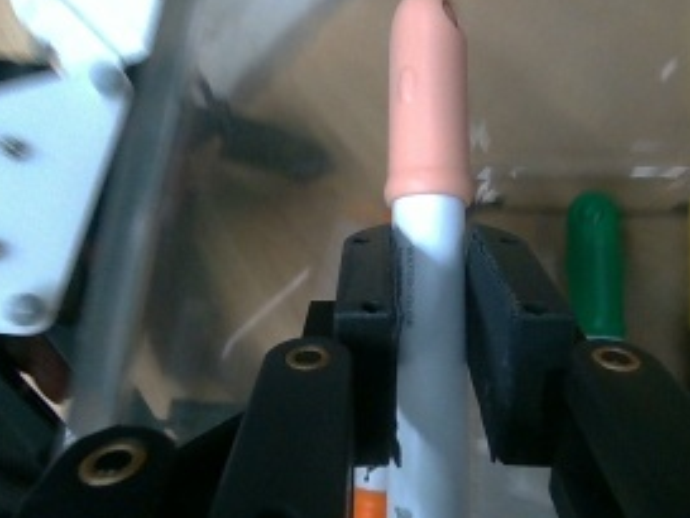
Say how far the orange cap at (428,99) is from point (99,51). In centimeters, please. 21.7 cm
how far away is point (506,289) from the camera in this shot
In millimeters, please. 80 mm
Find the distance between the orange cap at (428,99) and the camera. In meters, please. 0.125 m
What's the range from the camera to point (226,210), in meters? 0.240 m
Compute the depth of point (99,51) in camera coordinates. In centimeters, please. 27.6 cm
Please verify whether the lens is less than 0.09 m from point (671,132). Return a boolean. false
